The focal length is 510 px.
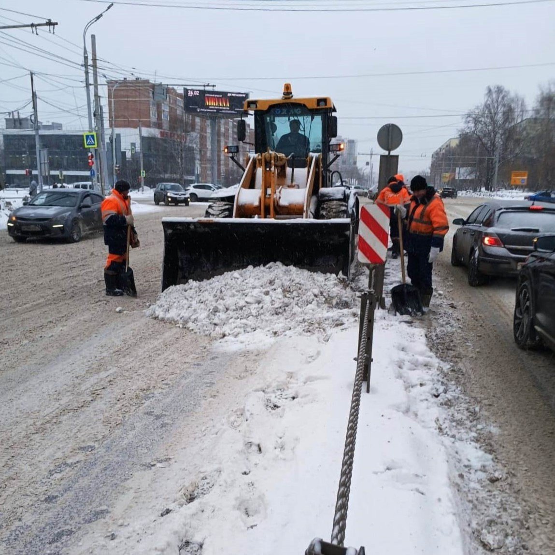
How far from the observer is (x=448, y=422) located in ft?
13.0

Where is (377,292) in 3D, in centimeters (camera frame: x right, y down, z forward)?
(119, 18, 600)

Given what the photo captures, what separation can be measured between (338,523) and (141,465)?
2132 mm

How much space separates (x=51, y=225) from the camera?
14227 millimetres

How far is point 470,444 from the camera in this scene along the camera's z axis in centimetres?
367

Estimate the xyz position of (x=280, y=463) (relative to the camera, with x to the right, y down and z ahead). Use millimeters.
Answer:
(22, 1188, 3240)

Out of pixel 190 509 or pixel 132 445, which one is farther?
pixel 132 445

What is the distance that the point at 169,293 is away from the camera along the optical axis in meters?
7.32

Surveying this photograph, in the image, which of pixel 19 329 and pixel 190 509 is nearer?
pixel 190 509

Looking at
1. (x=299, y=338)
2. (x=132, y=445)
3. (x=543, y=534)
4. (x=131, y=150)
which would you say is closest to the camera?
(x=543, y=534)

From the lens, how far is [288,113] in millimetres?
9812

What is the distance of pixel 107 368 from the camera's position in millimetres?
5102

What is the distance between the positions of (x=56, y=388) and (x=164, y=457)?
1654 millimetres

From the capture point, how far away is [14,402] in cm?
432

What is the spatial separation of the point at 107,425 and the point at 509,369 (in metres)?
3.89

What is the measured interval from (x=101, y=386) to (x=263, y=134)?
6655mm

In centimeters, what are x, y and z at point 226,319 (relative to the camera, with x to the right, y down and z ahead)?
(-64, 53, 643)

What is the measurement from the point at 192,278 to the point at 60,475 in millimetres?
4719

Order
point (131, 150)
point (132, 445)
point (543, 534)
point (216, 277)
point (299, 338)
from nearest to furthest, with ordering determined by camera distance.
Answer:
1. point (543, 534)
2. point (132, 445)
3. point (299, 338)
4. point (216, 277)
5. point (131, 150)

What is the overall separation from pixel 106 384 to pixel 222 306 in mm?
2184

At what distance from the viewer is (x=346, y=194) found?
919 centimetres

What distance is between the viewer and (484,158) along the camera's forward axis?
78000 mm

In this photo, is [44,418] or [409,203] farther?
[409,203]
